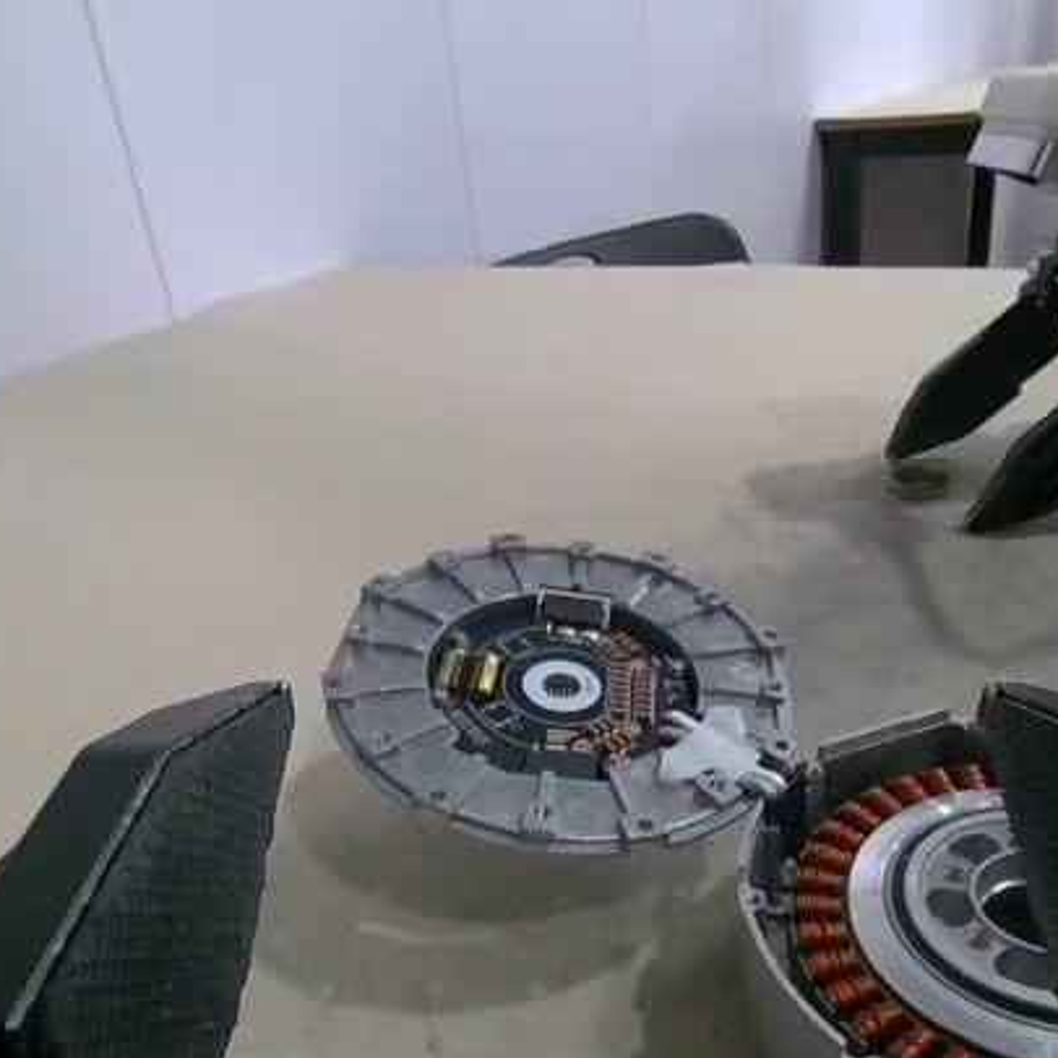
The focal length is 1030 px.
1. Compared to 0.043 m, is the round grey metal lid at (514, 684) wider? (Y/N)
Y
